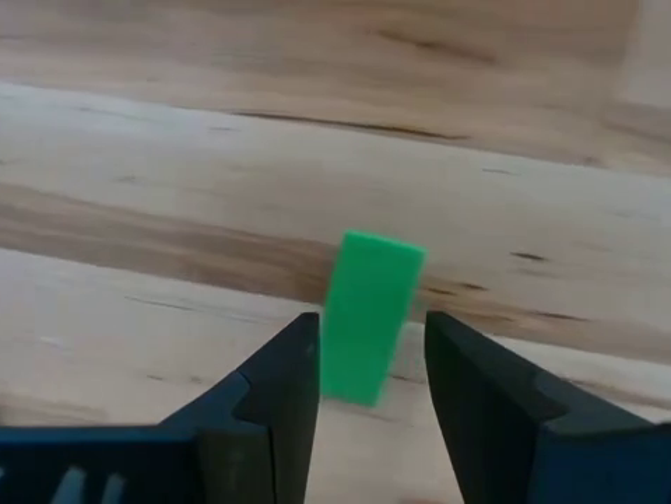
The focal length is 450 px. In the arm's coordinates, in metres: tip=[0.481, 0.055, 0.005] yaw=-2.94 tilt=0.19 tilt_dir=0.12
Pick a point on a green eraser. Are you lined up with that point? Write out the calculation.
Green eraser: at (376, 270)
Where the gripper would land: (381, 322)
Error right in the picture ≈ -0.002 m
Error up in the picture ≈ 0.013 m
Picture right, in the arm's axes = (cos(yaw), sin(yaw)) = (cos(-2.94), sin(-2.94)) = (-0.980, -0.200)
Picture up, in the arm's axes = (-sin(yaw), cos(yaw)) = (0.200, -0.980)
Move = error right · picture right + error up · picture up = -0.002 · (-0.980, -0.200) + 0.013 · (0.200, -0.980) = (0.005, -0.012) m
New position = tip + move = (0.481, 0.055) + (0.005, -0.012) = (0.486, 0.043) m
Distance to move = √(0.005² + (-0.012)²) = 0.013 m
Lined up (within 0.02 m)? 0.013 < 0.02, so yes
